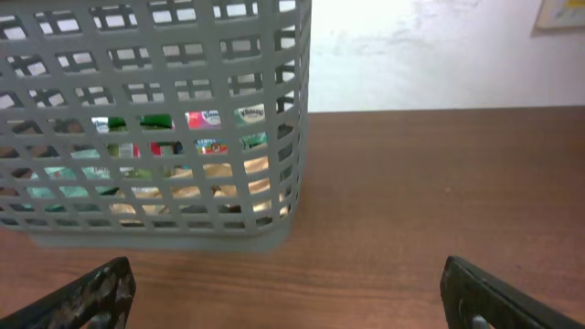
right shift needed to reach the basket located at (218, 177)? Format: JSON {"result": false}
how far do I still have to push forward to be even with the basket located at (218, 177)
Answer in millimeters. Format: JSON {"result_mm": 144}
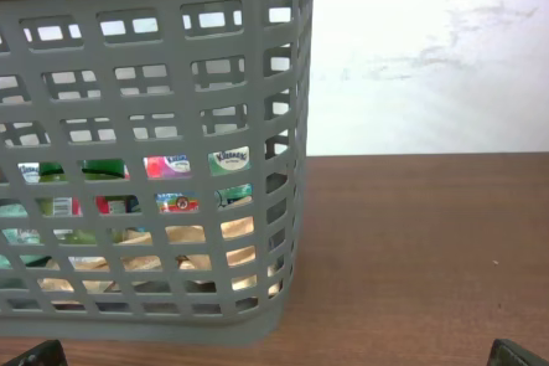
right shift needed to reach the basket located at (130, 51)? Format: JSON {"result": false}
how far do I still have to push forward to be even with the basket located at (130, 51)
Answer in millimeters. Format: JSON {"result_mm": 117}
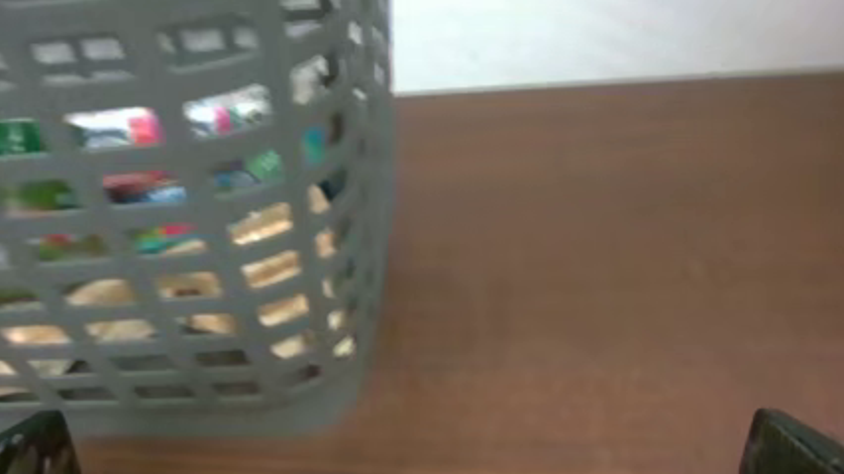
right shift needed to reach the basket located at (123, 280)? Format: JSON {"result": false}
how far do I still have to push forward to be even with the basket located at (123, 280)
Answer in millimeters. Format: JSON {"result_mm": 128}
